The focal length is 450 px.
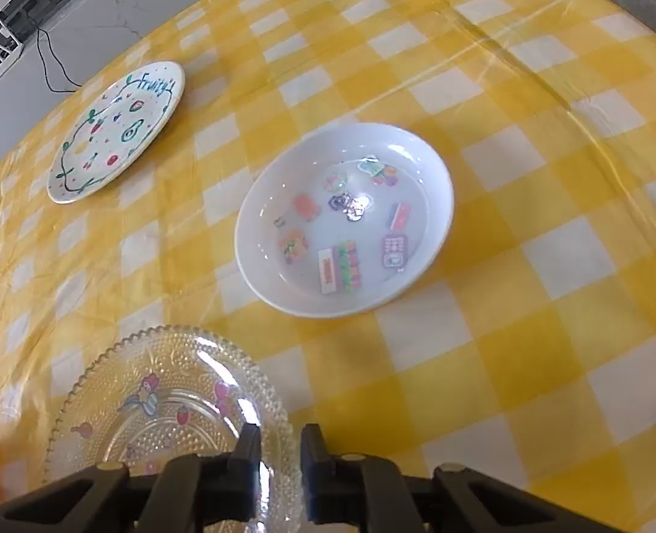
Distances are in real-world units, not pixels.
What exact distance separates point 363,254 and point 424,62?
12.8 cm

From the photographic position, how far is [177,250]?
237mm

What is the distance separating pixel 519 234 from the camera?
0.169 metres

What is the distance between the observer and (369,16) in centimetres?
28.0

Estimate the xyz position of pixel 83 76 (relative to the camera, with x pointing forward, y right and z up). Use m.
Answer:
(1.422, -0.879, 0.744)

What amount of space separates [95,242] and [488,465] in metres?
0.264

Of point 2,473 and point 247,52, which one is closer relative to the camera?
point 2,473

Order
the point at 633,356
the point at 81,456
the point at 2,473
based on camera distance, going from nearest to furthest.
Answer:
the point at 633,356 < the point at 81,456 < the point at 2,473

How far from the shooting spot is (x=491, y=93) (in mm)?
209

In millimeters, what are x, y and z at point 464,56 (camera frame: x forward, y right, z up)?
(228, 77, 118)

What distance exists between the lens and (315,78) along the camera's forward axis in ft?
0.869

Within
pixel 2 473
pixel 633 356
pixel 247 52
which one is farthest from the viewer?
pixel 247 52

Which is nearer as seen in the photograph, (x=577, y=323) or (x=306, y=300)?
(x=577, y=323)

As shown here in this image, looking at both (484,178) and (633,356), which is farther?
(484,178)

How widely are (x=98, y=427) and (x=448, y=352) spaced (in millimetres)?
151

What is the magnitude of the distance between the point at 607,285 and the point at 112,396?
207 millimetres

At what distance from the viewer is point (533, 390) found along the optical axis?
0.141 metres

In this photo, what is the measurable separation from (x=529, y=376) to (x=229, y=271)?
0.142m

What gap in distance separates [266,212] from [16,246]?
0.864 feet

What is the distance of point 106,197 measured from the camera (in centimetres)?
29.5

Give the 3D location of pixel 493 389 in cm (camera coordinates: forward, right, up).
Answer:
(14.6, 5.8, -4.0)

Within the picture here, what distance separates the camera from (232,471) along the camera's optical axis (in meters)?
0.092

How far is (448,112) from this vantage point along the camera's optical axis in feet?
0.697
